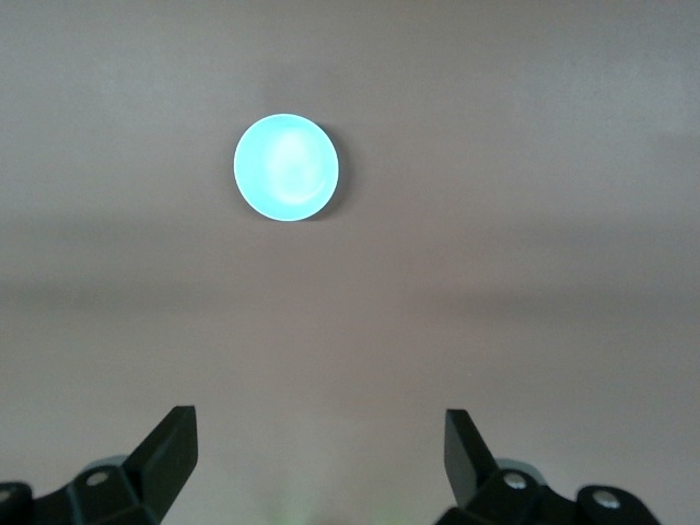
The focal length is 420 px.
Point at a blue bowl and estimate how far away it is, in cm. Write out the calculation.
Position in the image: (286, 159)
Endpoints: (248, 129), (323, 205)
Apparent size = sqrt((323 - 248)^2 + (205 - 129)^2) = 107 px
Actual size ≈ 12.0 cm
Depth = focal length * actual size / apparent size = 420 * 12.0 / 107 = 47.1 cm
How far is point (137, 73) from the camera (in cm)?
50.0
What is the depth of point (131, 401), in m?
0.625
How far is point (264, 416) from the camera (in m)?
0.620
